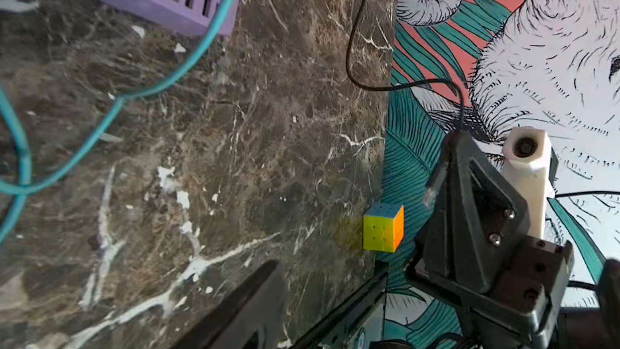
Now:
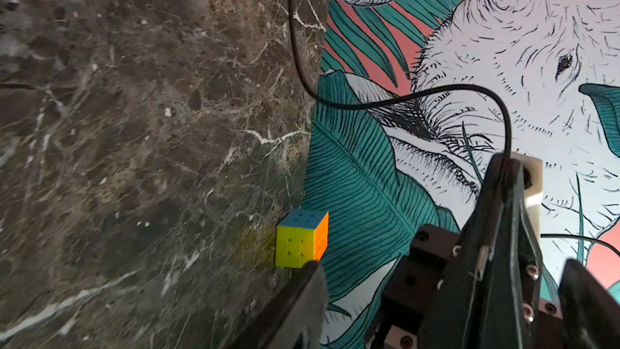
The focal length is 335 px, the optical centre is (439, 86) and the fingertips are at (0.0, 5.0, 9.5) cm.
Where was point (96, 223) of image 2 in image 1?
[260, 194]
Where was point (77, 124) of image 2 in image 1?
[250, 126]
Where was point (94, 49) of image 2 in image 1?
[257, 77]
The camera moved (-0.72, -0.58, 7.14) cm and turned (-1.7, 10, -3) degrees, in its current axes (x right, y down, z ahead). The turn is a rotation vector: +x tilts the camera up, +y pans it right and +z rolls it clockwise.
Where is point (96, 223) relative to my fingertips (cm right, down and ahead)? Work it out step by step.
In image 1: (260, 194)
Lens distortion: small
With the camera's turn undone = (260, 194) rotated by (1.7, -10, 3) degrees = (172, 183)
Disparity in x = 172 - 96 = 76 px
Pixels from centre = 172 - 439 = -267 px
Depth = (focal length × move right - pixels from centre × move ahead) / disparity = (335 × (-0.72) - (-267) × 7.14) / 76 = (-241.2 - (-1906.38)) / 76 = 1665.18 / 76 = 21.9 cm
Right of the camera ≈ -22.5 cm
Down from the camera ≈ 8.4 cm
From the fingertips = (right, down, depth) - fingertips = (-22.5, 8.4, 21.9) - (0.0, 5.0, 9.5) = (-22.5, 3.4, 12.4) cm
Between the fingers? no
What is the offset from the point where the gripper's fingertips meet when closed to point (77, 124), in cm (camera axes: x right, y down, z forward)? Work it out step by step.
In image 1: (250, 126)
Lens distortion: small
With the camera's turn undone = (250, 126) rotated by (1.7, -10, 3) degrees = (162, 108)
Disparity in x = 162 - 77 = 85 px
Pixels from centre = 162 - 439 = -277 px
Depth = (focal length × move right - pixels from centre × move ahead) / disparity = (335 × (-0.72) - (-277) × 7.14) / 85 = (-241.2 - (-1977.78)) / 85 = 1736.58 / 85 = 20.4 cm
Right of the camera = (x - centre x) × depth / focal length = (77 - 439) × 20.4 / 335 = -22.0 cm
Down from the camera = (y - centre y) × depth / focal length = (124 - 86) × 20.4 / 335 = 2.3 cm
From the fingertips = (right, down, depth) - fingertips = (-22.0, 2.3, 20.4) - (0.0, 5.0, 9.5) = (-22.0, -2.7, 10.9) cm
Between the fingers? no
